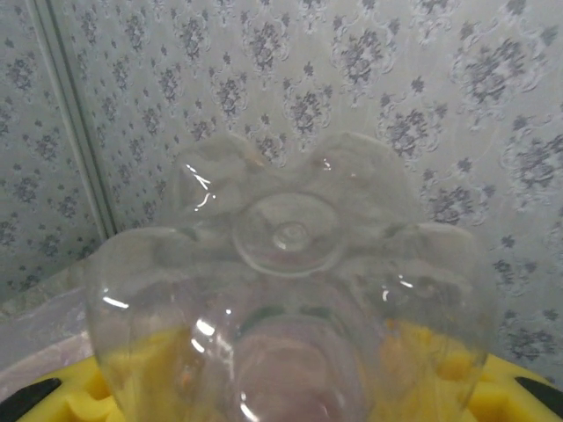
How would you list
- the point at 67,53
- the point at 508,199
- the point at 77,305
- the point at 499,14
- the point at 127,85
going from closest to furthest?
1. the point at 77,305
2. the point at 499,14
3. the point at 508,199
4. the point at 127,85
5. the point at 67,53

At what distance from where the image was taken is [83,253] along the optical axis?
76.5cm

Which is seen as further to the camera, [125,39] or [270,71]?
[125,39]

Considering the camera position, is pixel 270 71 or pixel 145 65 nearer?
pixel 270 71

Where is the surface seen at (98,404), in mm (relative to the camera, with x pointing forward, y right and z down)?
(56, -30, 32)

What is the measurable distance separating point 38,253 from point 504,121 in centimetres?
80.2

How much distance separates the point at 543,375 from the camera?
0.37m

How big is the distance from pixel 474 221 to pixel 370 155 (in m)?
0.12

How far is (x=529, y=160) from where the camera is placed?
29.1 centimetres

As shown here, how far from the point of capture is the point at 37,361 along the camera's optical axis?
195 millimetres

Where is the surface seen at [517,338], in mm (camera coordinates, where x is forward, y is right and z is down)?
(366, 253, 137)

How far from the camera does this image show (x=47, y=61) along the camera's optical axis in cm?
58.7

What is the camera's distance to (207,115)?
48.3 centimetres

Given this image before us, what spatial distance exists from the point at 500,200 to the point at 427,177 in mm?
68

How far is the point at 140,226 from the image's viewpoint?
28.97 inches

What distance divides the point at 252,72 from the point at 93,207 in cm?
52.7

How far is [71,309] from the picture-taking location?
0.685 feet
